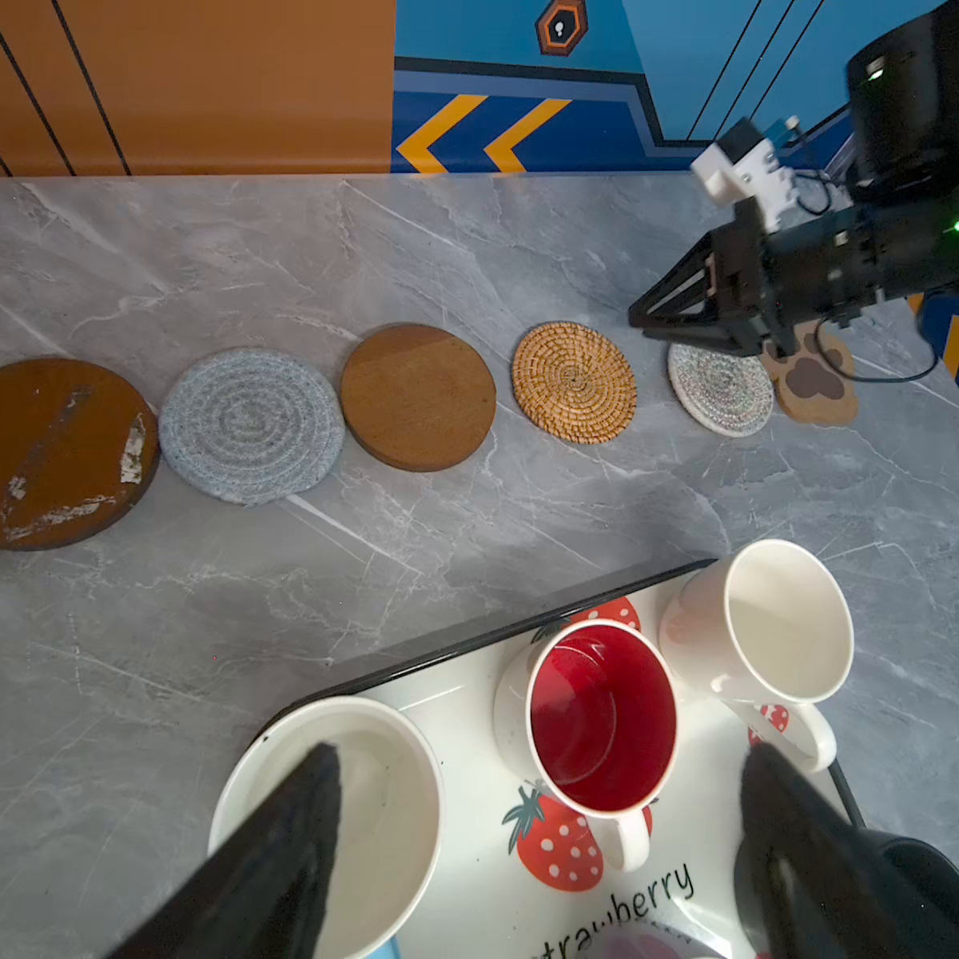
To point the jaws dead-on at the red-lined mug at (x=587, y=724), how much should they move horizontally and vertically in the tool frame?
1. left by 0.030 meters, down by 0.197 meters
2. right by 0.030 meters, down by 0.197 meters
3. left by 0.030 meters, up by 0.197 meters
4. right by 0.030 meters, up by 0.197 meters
2
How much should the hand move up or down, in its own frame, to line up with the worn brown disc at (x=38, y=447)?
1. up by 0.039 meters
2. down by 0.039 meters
2
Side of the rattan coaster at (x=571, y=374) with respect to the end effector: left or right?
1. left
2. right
2
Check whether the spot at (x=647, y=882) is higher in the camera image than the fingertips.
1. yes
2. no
2
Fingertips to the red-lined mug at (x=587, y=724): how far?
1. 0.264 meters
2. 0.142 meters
1
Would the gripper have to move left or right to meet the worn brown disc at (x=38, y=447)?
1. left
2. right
1
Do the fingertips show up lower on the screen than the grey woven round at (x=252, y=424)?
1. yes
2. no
1
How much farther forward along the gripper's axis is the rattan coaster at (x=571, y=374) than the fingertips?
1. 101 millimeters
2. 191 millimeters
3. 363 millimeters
3
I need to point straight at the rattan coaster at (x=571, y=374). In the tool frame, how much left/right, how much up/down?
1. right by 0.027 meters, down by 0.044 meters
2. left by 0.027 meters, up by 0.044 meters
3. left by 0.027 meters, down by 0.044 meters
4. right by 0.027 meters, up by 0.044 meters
1
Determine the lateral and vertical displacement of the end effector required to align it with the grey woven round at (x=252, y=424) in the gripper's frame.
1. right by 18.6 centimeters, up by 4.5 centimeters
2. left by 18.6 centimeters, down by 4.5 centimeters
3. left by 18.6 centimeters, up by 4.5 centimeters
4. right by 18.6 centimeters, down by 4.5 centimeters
2
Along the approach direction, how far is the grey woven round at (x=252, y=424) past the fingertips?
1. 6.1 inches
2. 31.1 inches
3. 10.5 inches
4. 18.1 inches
3
